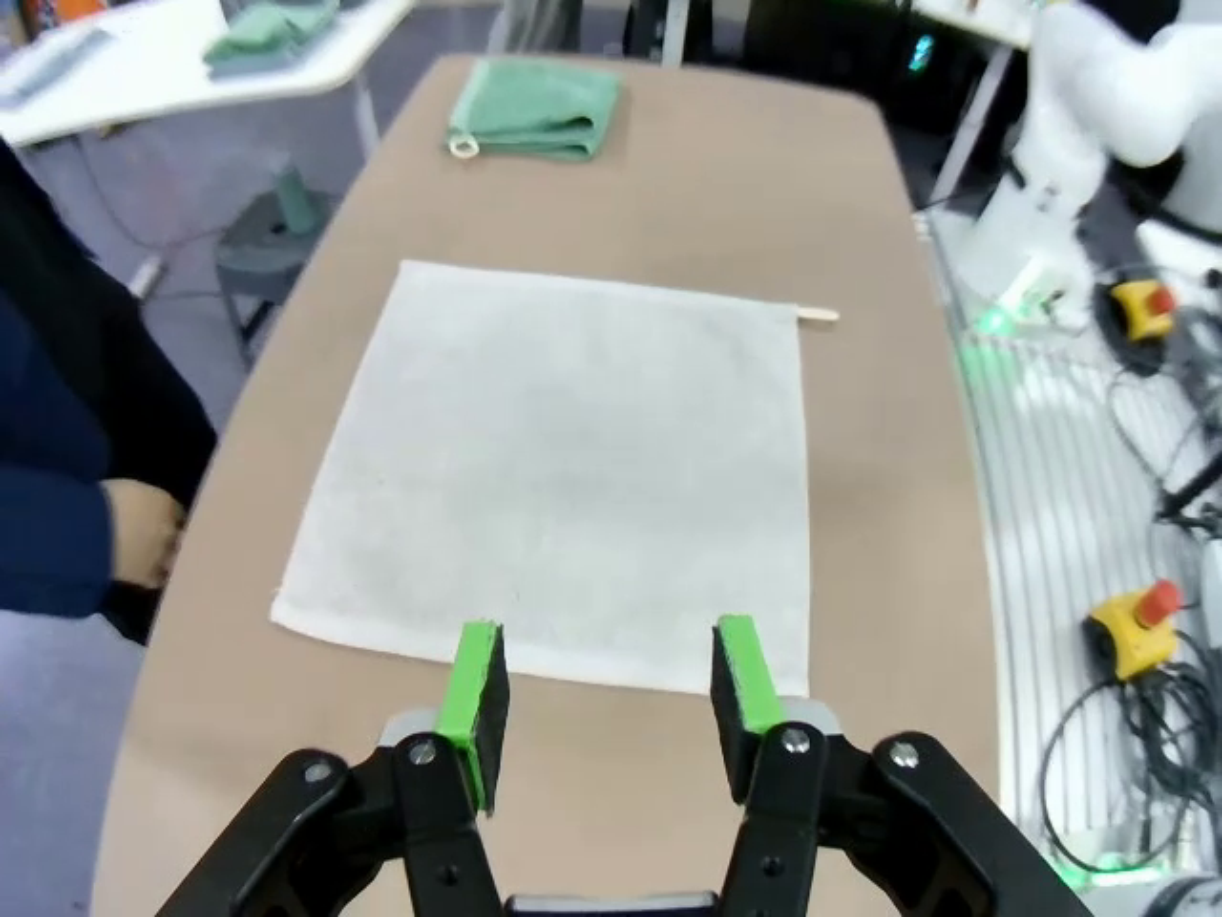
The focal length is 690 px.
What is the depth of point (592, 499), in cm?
48.0
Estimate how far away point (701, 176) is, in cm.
67.8
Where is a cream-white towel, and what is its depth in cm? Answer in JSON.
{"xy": [566, 459], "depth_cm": 49.6}
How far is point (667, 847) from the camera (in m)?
0.37
